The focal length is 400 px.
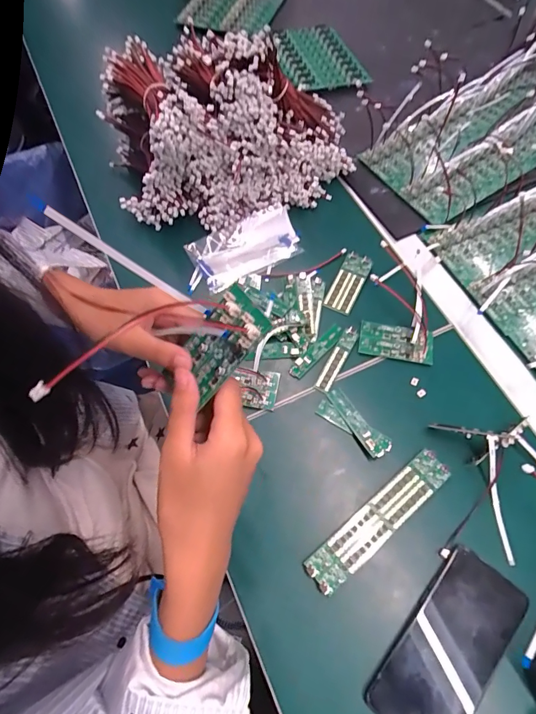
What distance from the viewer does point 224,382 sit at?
0.259 meters

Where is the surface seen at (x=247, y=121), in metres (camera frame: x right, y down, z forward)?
(-0.023, -0.272, 0.463)

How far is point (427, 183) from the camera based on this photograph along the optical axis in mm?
545

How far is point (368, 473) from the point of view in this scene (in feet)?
1.327

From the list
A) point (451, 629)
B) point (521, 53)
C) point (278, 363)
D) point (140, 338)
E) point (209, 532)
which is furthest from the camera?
point (521, 53)

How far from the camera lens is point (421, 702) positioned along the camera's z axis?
0.326 metres

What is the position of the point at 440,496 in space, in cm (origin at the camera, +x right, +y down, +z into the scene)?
(17.0, 13.7, 39.4)

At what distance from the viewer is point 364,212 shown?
56.1 centimetres

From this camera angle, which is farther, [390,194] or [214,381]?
[390,194]

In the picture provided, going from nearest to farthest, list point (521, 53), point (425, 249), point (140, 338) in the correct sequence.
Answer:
point (140, 338)
point (425, 249)
point (521, 53)

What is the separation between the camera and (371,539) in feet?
1.235

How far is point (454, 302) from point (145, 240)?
0.410 metres

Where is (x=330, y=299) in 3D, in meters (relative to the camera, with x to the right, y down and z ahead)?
(0.078, -0.071, 0.500)

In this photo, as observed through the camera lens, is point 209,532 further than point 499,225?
No

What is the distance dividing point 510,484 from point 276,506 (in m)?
0.236

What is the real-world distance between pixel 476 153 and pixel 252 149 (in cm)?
30.7

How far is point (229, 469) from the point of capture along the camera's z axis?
0.802ft

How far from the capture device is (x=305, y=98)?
0.535 meters

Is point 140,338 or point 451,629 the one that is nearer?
point 140,338

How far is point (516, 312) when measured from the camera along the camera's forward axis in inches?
18.96

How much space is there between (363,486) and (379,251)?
29.1 cm

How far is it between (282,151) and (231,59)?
10.9 cm

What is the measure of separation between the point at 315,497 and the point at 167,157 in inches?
16.18
